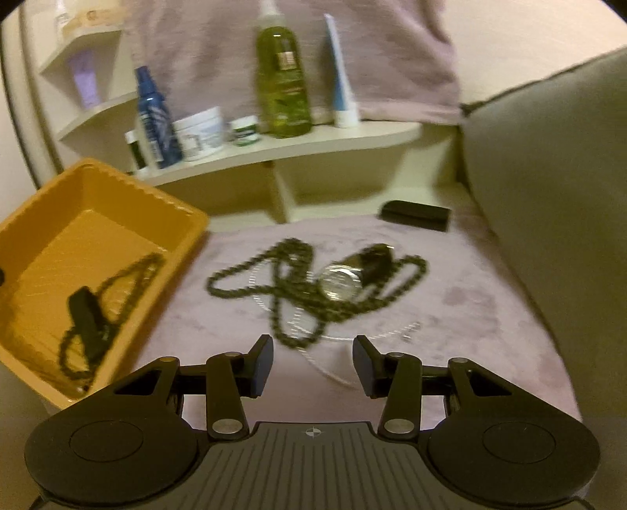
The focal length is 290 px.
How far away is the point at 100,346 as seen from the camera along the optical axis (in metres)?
0.193

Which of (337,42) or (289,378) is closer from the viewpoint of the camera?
(289,378)

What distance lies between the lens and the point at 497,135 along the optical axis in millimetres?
216

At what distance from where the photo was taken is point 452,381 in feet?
0.239

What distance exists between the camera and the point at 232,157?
29.9cm

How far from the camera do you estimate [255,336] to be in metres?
0.215

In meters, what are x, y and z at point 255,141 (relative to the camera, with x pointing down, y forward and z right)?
(-0.150, 0.328, -0.069)

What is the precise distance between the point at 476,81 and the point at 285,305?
379 mm

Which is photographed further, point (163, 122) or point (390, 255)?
point (163, 122)

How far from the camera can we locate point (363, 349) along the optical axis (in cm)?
10.7

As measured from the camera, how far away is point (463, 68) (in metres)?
0.285

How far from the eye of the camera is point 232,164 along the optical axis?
0.304 m

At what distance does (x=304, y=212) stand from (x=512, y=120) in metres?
0.268

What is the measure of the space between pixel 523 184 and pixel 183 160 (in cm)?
38.8

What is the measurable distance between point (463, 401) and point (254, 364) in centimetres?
6.5

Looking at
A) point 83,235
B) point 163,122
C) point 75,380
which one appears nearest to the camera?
point 75,380

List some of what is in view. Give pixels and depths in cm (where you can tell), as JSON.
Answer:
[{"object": "mauve towel", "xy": [450, 306], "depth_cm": 20.2}, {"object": "round-faced watch", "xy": [341, 281], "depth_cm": 22.9}, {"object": "grey-green cushion", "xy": [548, 177], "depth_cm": 15.2}, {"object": "thin white pearl strand", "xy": [333, 373]}, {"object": "tangled brown bead necklace", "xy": [282, 283]}, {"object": "small black case", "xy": [415, 214], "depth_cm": 28.4}]

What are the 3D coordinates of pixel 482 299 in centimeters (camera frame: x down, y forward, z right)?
(2.7, 19.9, 13.2)
